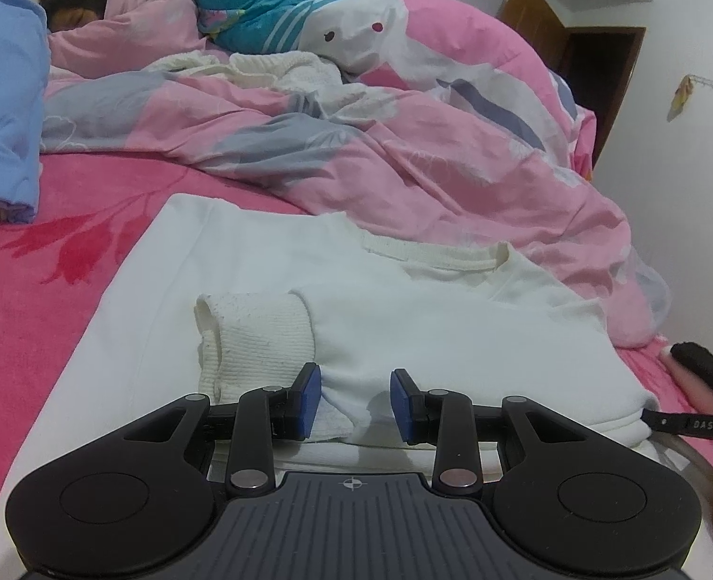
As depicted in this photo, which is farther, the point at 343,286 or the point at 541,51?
the point at 541,51

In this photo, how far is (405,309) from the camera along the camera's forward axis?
216 millimetres

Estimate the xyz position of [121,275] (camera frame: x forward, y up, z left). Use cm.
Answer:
(15.5, 0.8, 12.2)

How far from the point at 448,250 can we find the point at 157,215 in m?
0.253

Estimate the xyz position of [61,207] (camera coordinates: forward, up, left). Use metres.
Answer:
(0.196, 0.064, 0.226)

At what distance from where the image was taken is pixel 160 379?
118 millimetres

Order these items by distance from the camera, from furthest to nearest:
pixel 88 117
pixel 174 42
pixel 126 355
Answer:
pixel 174 42 → pixel 88 117 → pixel 126 355

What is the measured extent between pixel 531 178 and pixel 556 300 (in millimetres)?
180

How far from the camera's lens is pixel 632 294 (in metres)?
0.456

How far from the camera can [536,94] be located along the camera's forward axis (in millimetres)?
544

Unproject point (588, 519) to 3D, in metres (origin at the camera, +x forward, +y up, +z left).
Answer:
(0.043, -0.040, -0.041)

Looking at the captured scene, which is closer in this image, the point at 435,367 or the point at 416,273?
the point at 435,367

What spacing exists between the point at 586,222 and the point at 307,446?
509 millimetres

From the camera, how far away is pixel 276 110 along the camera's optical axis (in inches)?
16.83

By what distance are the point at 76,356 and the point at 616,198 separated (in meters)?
2.022

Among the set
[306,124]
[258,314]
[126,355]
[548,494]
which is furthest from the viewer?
[306,124]

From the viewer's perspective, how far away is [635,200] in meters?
1.304

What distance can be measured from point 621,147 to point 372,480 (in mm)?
2108

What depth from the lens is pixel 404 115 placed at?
1.410ft

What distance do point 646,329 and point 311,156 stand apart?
567 mm

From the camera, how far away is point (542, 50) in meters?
1.760

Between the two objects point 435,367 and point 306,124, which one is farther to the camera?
point 306,124

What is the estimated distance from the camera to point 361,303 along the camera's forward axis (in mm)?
206
